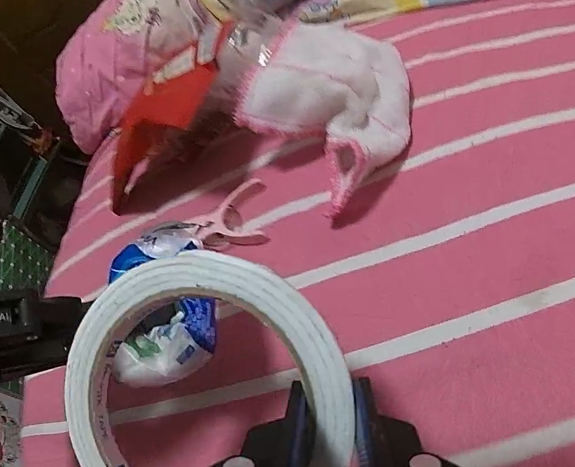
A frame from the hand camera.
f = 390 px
**Question:** distance camera point (385, 272)
I need it in metres.
**Answer:** 0.218 metres.

**Question:** distance camera point (402, 227)
I need it in metres.
**Answer:** 0.232 metres.

**Question:** distance camera point (101, 179)
I need it in metres.
**Answer:** 0.510 metres.

**Question:** distance camera point (221, 129)
I need it in metres.
**Answer:** 0.407 metres.

